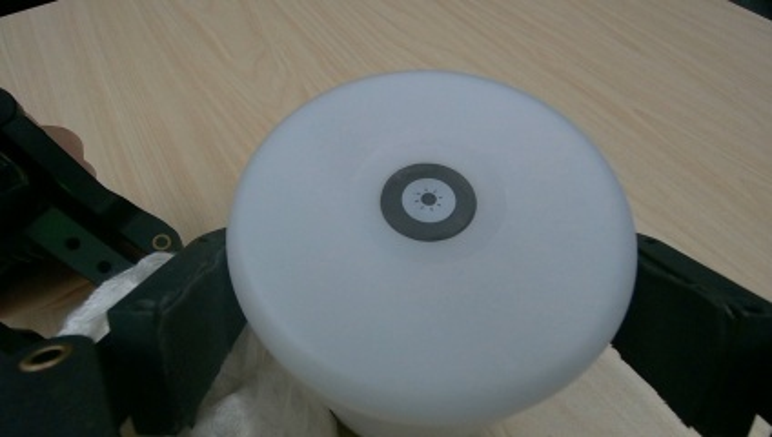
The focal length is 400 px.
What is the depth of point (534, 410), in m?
0.17
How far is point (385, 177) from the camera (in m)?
0.08
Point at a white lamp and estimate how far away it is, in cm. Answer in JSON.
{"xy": [428, 264], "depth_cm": 7.2}
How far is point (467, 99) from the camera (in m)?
0.09
